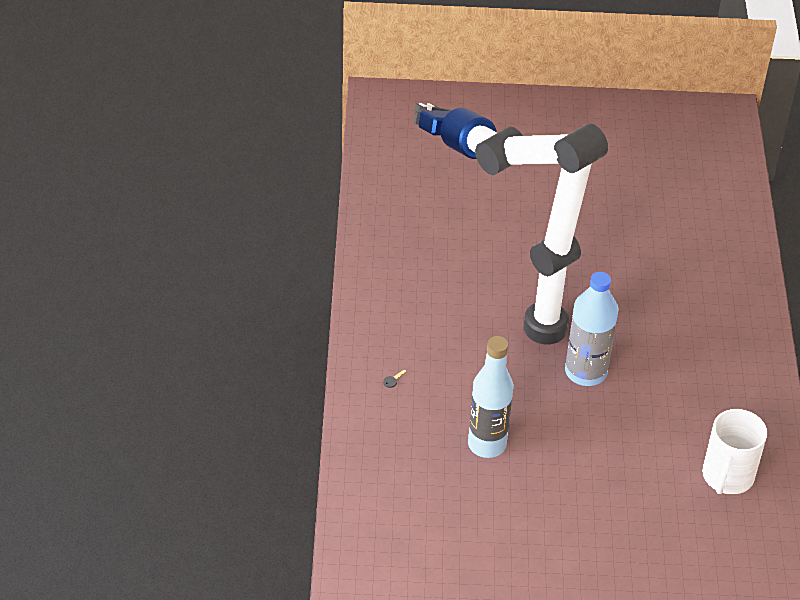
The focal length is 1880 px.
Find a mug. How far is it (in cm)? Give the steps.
Pixel: (734, 451)
Edges: (724, 492), (745, 410)
Apparent size = √((745 − 724)² + (492 − 410)²) = 85 px
Real size ≈ 13.0 cm
Distance = focal length × real size / apparent size = 1880 × 13.0 / 85 = 287.5 cm
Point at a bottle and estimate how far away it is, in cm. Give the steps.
Pixel: (592, 333)
Edges: (571, 325), (614, 332)
Apparent size = √((614 − 571)² + (332 − 325)²) = 44 px
Real size ≈ 6.8 cm
Distance = focal length × real size / apparent size = 1880 × 6.8 / 44 = 290.5 cm
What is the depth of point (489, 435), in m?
2.847
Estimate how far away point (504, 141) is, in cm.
281.3
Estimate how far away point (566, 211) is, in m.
2.832
